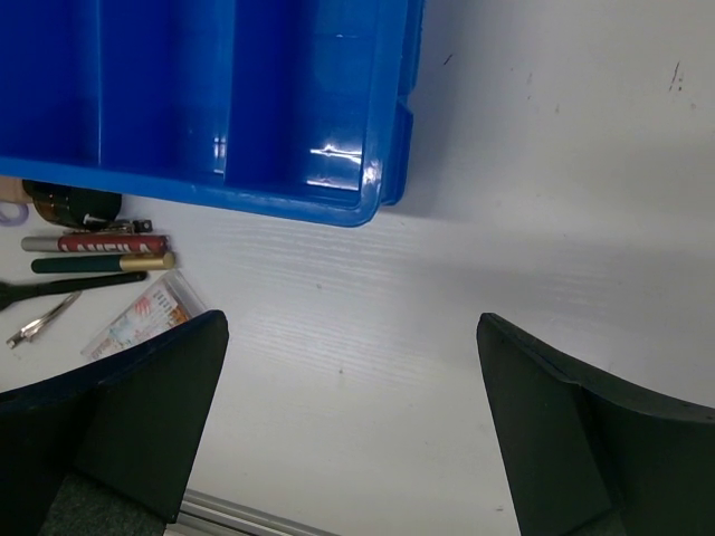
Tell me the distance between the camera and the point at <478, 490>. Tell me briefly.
Approximately 295 millimeters.

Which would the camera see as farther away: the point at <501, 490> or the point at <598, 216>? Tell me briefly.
The point at <501, 490>, I'd say.

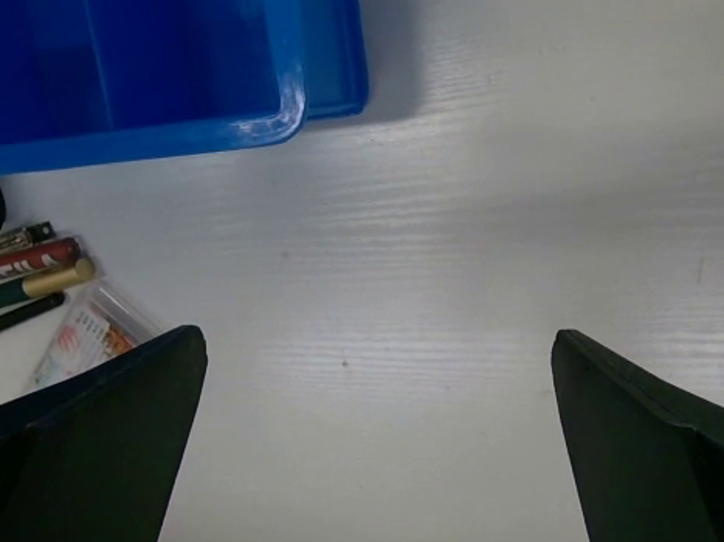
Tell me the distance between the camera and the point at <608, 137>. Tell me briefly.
Approximately 238 millimeters.

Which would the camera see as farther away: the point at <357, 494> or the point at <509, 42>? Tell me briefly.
The point at <357, 494>, I'd say.

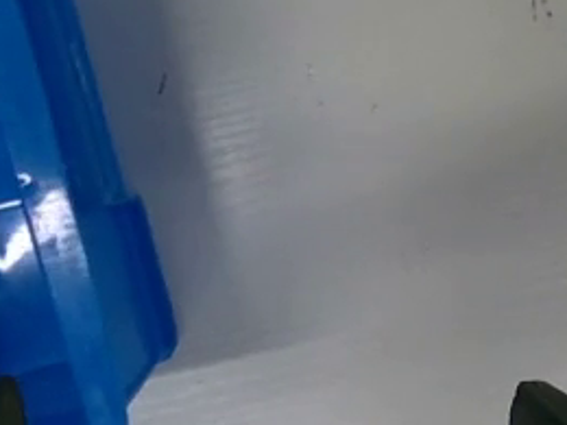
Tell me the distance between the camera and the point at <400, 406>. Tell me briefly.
Approximately 278 millimeters.

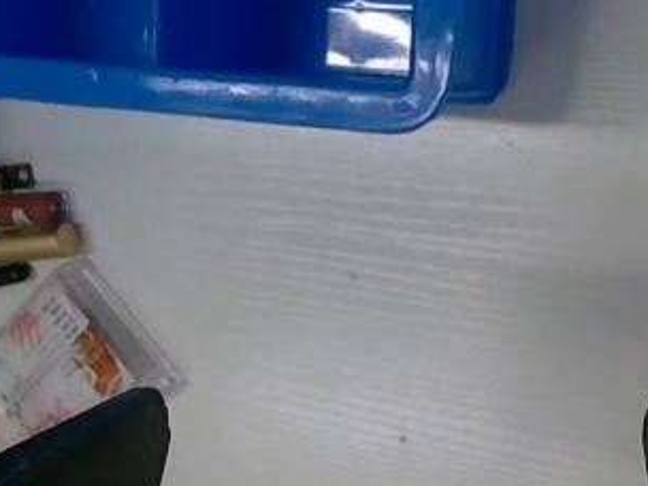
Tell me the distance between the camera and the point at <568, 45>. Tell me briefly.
Approximately 251 millimeters.

